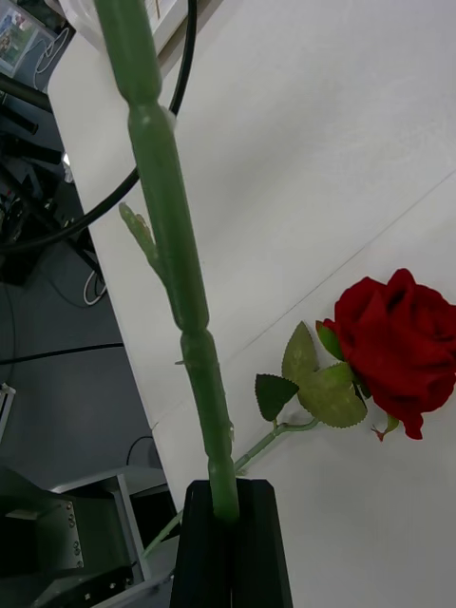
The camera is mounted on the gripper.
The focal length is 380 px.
In this image, the depth of pixel <434, 492> is roughly nine inches.
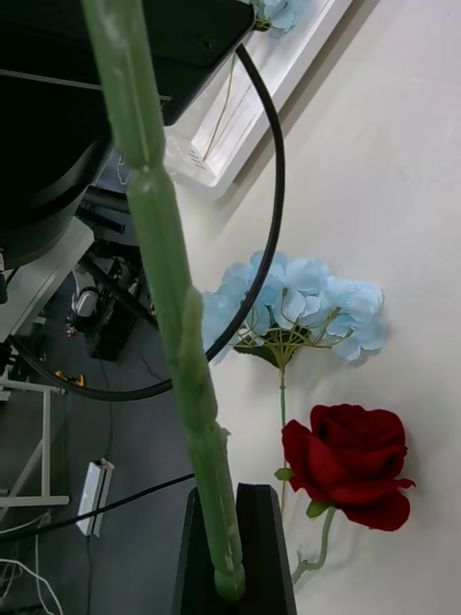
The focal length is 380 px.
In this image, the depth of pixel <364, 135> is roughly sixteen inches.
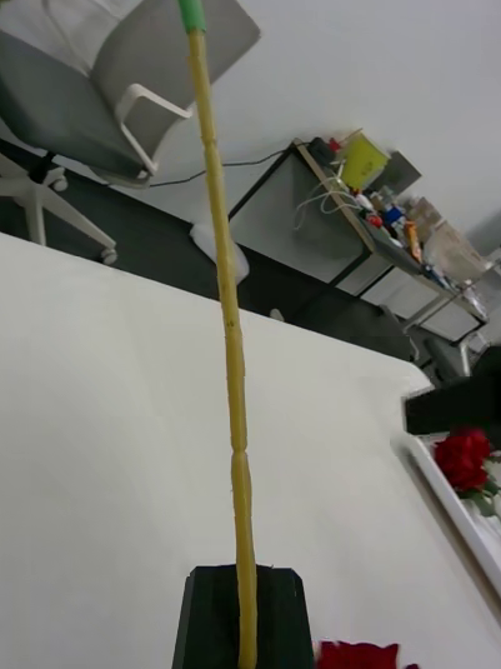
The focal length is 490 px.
In this image, the depth of the white bin at <480, 548> is roughly twenty-nine inches.
